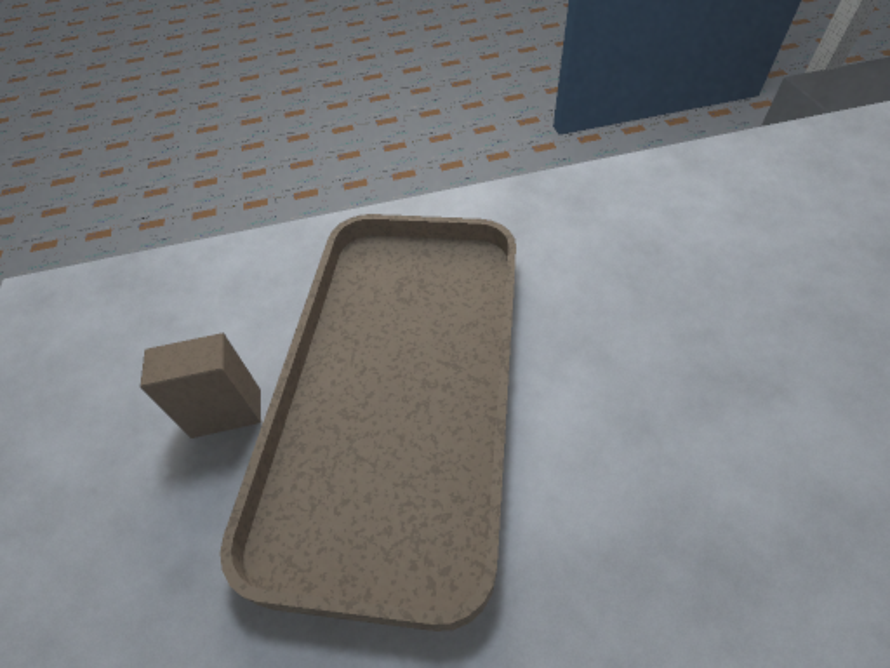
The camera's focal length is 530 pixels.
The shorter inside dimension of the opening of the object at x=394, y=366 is 12.1 cm.
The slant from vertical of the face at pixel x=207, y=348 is 90°.
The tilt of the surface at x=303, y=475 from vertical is 90°.
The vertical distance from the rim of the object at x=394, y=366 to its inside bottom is 1.6 cm.
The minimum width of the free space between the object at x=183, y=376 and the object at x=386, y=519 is 1.1 cm.
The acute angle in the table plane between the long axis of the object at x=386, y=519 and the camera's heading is 11°.
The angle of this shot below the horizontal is 54°.
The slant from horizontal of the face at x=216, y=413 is 90°.
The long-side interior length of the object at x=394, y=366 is 24.5 cm.
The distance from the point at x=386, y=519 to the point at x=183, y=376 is 12.4 cm.
